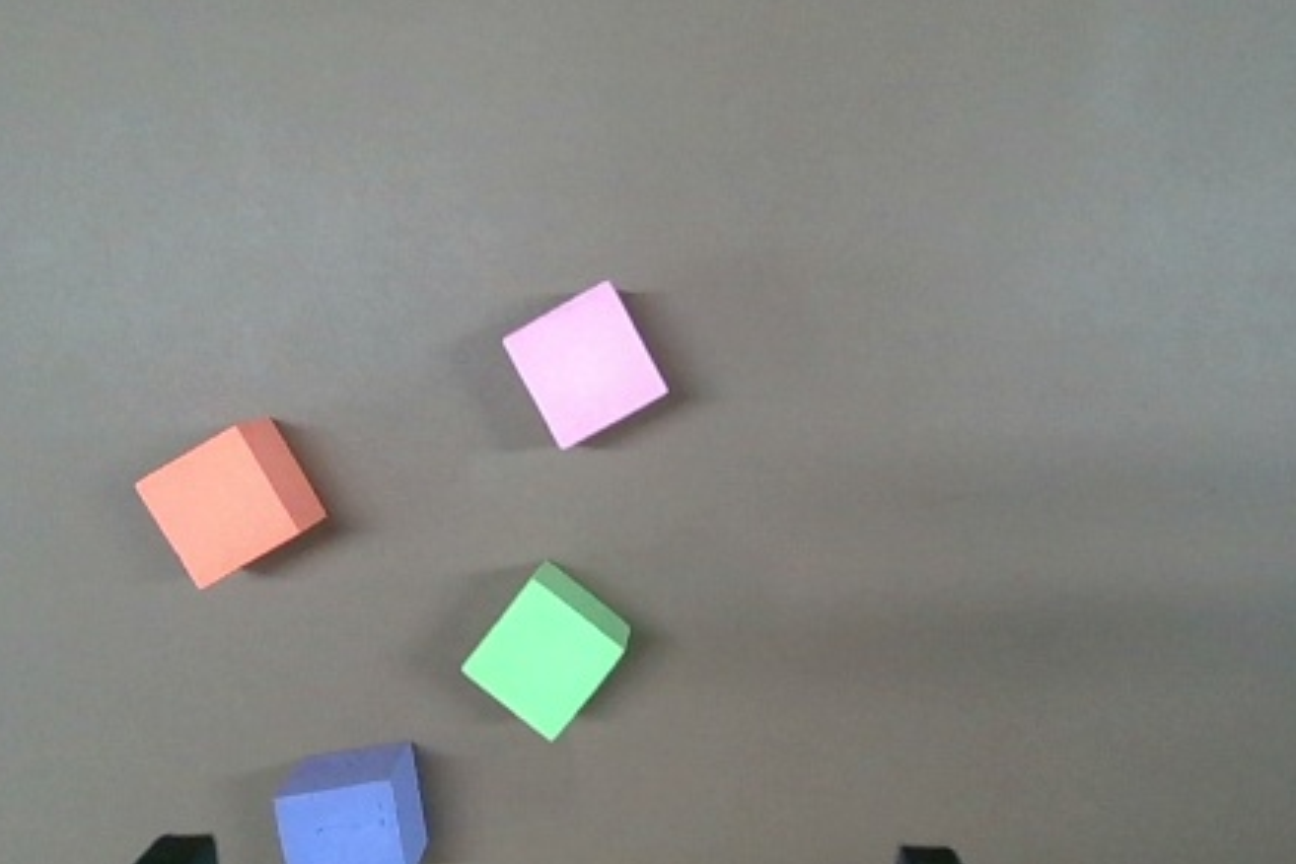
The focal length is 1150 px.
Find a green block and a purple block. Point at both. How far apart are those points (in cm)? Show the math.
Green block: at (551, 649), depth ≈ 57.8 cm
Purple block: at (347, 812), depth ≈ 58.7 cm
Difference in the image plane ≈ 13.6 cm
Depth difference = 58.7 - 57.8 = 0.9 cm
Straight-line distance = √(difference in the image plane² + depth difference²) = √(13.6² + 0.9²) = 13.6 cm
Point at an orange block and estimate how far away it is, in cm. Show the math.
Pixel: (229, 501)
Edge pixels: (167, 537), (298, 462)
Size in pixels = √((298 - 167)² + (537 - 462)²) = 151 px
Physical size ≈ 7.5 cm
Depth = focal length × physical size / size in pixels = 1150 × 7.5 / 151 = 57.1 cm
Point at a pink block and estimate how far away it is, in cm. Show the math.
Pixel: (584, 362)
Edge pixels: (557, 310), (615, 423)
Size in pixels = √((615 - 557)² + (423 - 310)²) = 127 px
Physical size ≈ 6.2 cm
Depth = focal length × physical size / size in pixels = 1150 × 6.2 / 127 = 56.1 cm
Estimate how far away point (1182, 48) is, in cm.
60.6
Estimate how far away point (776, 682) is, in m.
0.640
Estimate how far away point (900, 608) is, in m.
0.636
